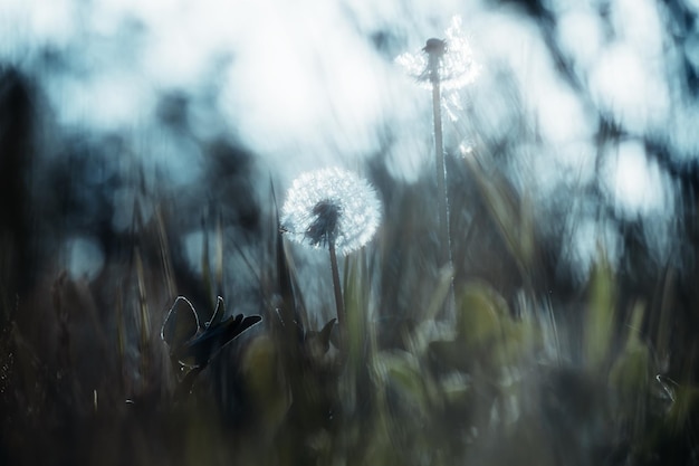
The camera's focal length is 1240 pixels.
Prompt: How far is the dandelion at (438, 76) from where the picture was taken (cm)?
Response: Maybe 54.9 cm.

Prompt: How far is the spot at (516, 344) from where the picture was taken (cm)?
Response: Maybe 34.8 cm.

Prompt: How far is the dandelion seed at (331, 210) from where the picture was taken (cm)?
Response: Maybe 49.6 cm.

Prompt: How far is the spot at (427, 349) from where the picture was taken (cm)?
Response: Maybe 35.8 cm.

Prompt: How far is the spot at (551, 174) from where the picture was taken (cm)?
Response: Maybe 53.3 cm.

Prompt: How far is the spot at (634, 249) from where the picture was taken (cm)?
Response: Maybe 45.5 cm.

